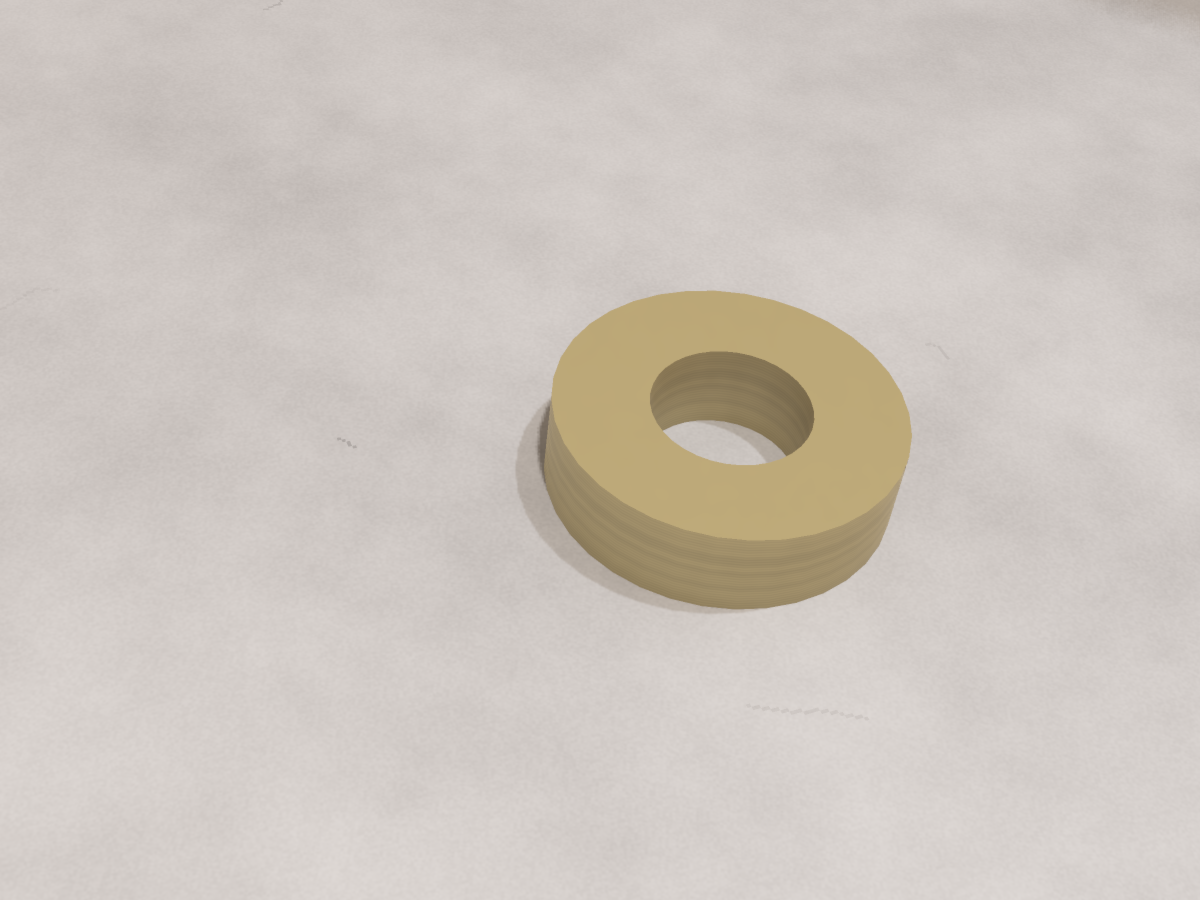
- To grasp the roll of tape near column 713, row 507, what opening width is needed?
- Around 6.7 cm
- Let me know the depth of the roll of tape near column 713, row 507.
- Around 31.3 cm
